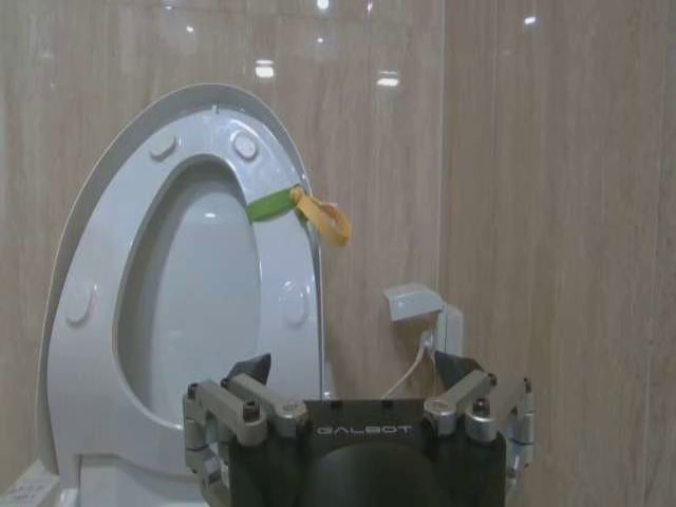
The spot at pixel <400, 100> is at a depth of 83.0 cm.
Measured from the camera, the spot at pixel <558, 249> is 44.7 cm away.
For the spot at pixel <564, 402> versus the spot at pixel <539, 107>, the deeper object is the spot at pixel <539, 107>.
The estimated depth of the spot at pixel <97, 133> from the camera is 78.8 cm.
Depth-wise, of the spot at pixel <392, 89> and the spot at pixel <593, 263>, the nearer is the spot at pixel <593, 263>.
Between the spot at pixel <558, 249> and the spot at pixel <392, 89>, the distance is 51.5 cm.
